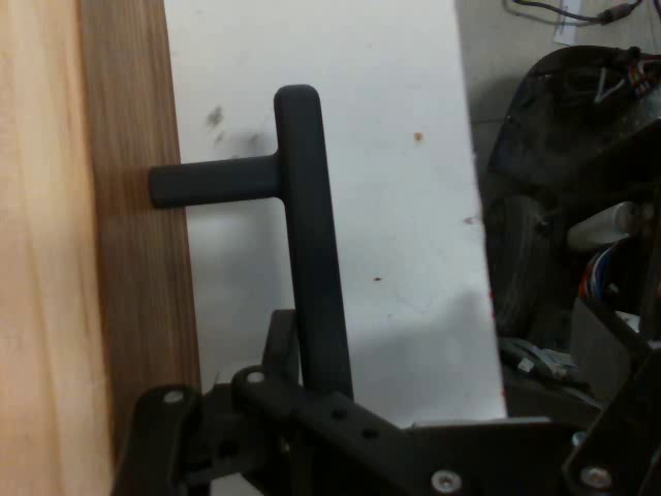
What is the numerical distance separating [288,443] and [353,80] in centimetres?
17.1

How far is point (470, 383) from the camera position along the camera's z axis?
24.0cm

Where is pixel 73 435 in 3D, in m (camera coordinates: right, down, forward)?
(-0.044, 0.032, 0.109)

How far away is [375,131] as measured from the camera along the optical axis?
25.1 centimetres

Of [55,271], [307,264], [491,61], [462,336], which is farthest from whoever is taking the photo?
[491,61]

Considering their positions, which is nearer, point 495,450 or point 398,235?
point 495,450

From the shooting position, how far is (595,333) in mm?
166

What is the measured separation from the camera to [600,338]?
0.16 m

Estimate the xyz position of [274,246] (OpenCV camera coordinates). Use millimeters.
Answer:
(-23, 0, 248)

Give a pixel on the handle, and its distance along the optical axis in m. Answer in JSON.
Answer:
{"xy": [310, 238], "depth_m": 0.160}

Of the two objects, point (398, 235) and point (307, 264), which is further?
point (398, 235)

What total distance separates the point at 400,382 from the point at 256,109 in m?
0.12

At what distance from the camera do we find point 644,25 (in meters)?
1.09

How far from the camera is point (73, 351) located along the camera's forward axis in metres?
0.11

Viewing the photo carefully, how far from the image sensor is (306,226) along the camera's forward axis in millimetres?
161

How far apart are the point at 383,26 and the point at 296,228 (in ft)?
0.43

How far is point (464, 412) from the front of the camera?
0.790 feet

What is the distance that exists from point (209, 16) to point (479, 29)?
89.8 centimetres
